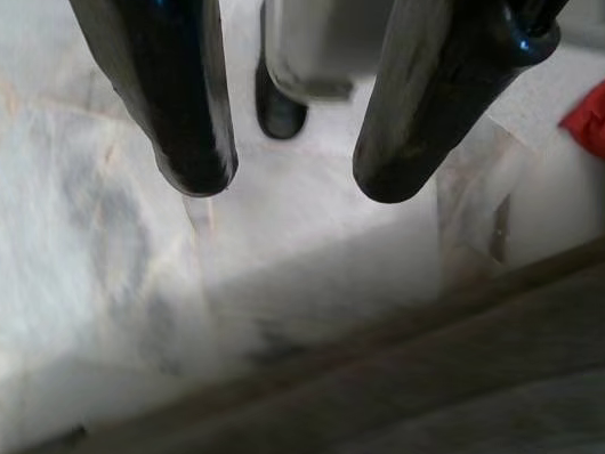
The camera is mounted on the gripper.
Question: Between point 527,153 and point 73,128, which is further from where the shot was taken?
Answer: point 527,153

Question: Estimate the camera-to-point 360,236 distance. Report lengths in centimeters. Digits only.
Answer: 64.2

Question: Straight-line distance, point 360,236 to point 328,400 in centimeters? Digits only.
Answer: 36.0

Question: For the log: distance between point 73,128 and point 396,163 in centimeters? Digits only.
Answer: 58.9

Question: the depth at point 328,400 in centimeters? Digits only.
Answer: 30.3

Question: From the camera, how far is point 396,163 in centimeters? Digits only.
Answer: 8.5

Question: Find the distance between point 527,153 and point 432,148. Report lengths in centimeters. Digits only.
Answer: 68.2

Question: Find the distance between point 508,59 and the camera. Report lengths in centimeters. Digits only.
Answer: 5.8

